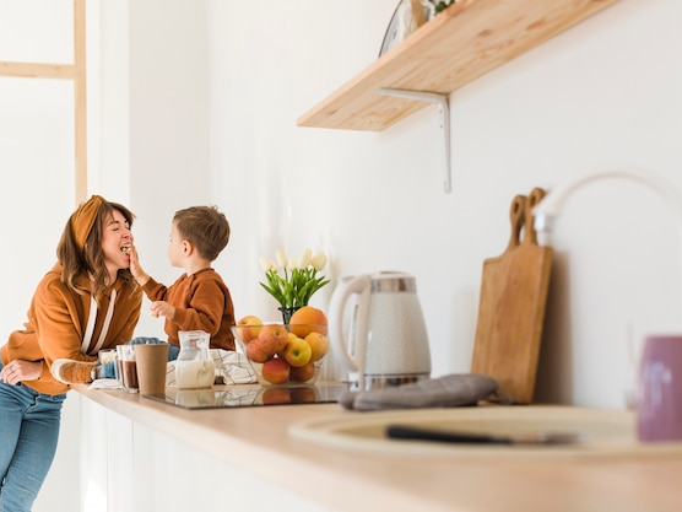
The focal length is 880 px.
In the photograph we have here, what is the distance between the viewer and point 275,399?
1460 millimetres

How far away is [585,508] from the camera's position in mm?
526

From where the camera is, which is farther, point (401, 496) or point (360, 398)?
point (360, 398)

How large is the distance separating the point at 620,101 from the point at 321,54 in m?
1.21

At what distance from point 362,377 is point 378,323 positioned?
91mm

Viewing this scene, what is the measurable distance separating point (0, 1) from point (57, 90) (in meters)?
0.52

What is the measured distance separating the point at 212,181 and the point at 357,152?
1437mm

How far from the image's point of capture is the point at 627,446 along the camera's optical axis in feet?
2.46

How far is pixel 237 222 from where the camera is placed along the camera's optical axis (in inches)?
120

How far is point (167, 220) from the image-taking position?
133 inches

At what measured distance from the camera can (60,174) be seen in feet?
15.2

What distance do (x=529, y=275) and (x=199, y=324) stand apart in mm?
1203

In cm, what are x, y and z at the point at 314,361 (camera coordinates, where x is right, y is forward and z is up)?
(-6, 185, -22)

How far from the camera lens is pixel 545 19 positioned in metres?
1.25

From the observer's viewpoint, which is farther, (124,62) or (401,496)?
(124,62)

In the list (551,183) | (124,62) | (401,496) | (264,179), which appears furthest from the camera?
(124,62)

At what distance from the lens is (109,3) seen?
12.6ft

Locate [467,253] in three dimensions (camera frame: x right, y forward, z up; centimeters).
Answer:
(22, 154, 0)

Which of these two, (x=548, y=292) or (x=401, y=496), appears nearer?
(x=401, y=496)

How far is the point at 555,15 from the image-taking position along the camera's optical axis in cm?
124

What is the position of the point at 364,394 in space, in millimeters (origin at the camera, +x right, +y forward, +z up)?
(30, 1086, -171)

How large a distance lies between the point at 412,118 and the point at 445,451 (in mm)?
1125

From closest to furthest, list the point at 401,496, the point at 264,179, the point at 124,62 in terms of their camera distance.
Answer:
the point at 401,496 → the point at 264,179 → the point at 124,62
